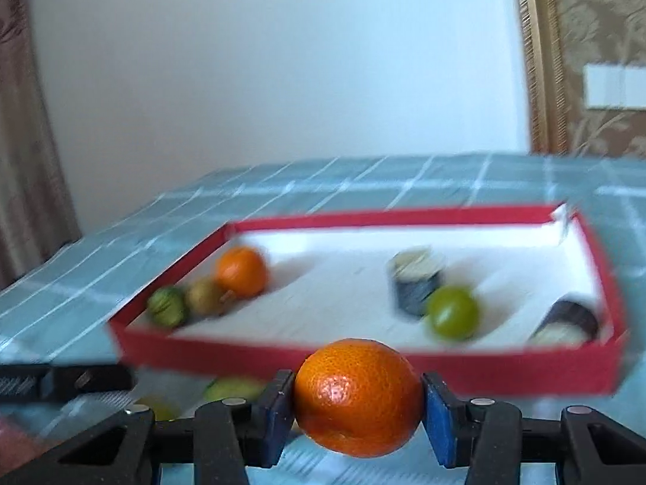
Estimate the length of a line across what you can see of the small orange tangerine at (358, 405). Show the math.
Real size ~ 3.4 cm
Edges: (358, 339), (358, 457)
Size in pixels = 457 - 339 = 118 px
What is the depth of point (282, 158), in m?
0.992
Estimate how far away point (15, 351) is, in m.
0.313
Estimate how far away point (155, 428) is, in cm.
8.4
